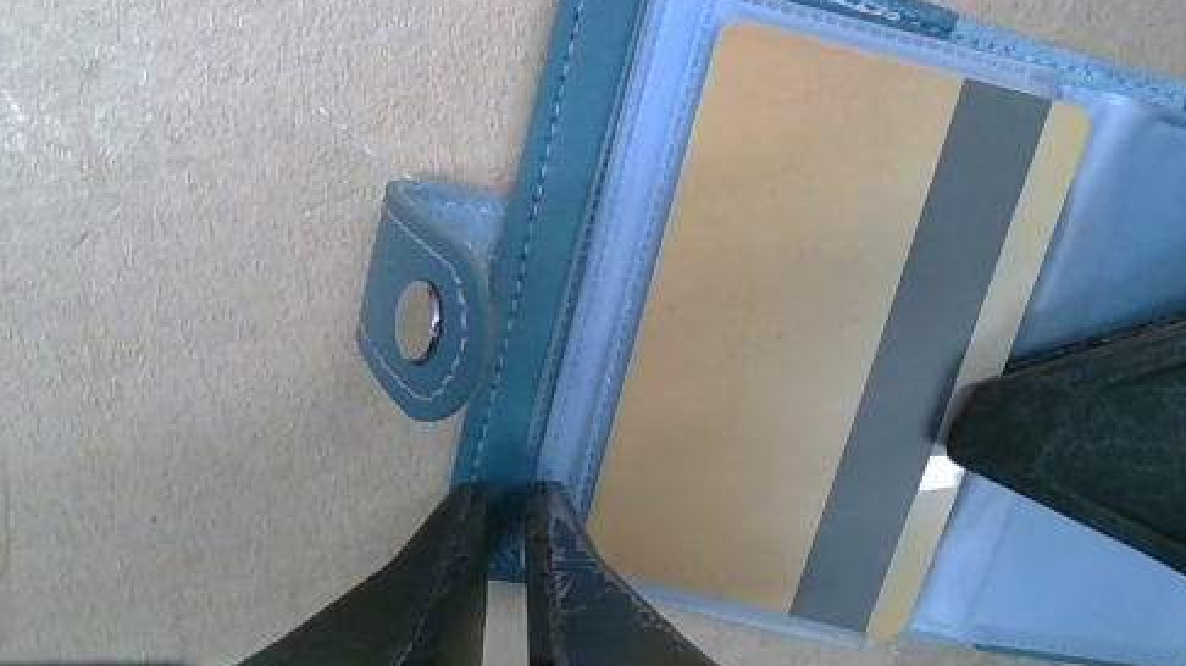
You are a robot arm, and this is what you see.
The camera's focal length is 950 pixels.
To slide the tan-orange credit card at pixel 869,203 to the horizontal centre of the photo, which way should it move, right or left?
Left.

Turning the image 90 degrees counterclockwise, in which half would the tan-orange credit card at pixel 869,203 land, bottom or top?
Top.

